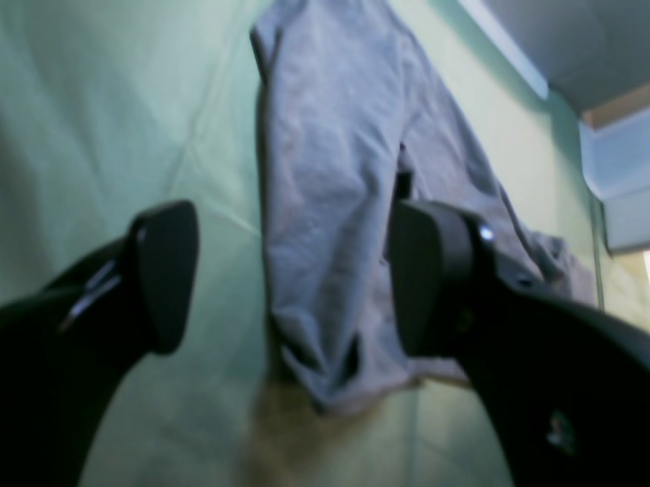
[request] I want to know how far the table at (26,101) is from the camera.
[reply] 18.7 cm
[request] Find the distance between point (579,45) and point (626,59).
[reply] 8.1 cm
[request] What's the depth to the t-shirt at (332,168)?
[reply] 30.6 cm
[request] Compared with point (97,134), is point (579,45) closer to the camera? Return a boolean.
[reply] false
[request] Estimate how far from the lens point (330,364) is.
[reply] 24.0 cm
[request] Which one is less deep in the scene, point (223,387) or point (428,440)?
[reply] point (223,387)
